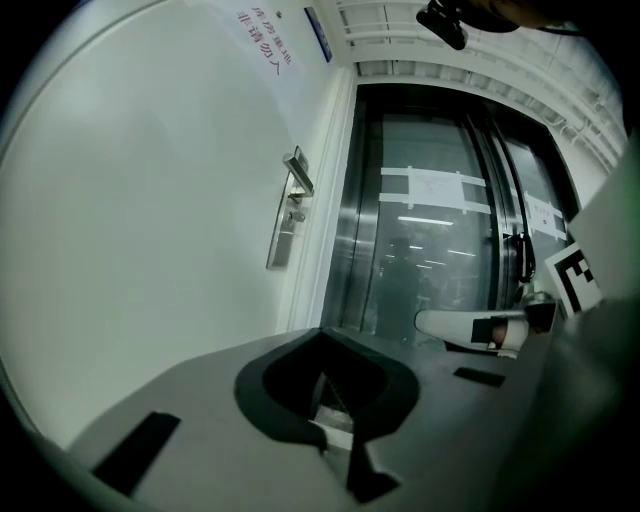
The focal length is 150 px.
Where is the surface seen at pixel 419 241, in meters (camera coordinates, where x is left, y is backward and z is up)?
(-0.499, -0.678, 0.069)

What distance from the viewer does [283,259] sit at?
37.3 cm

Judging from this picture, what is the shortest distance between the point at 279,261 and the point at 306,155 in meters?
0.33

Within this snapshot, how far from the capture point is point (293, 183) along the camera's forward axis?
35.6cm

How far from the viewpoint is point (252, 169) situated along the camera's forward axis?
0.25 m

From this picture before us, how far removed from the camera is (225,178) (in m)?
0.20

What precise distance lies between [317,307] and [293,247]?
260 millimetres

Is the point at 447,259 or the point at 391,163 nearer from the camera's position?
the point at 447,259

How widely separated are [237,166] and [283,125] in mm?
185

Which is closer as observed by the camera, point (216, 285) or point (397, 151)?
point (216, 285)

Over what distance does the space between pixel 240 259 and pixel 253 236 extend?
0.173 ft

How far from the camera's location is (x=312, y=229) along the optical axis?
17.16 inches

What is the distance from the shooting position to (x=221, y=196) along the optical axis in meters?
0.20

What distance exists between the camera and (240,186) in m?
0.23

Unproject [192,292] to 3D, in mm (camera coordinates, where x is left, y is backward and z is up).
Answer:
(182, -174, -53)

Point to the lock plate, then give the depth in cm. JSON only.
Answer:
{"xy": [285, 228], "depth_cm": 35.9}

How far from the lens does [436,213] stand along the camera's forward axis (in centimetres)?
66.1
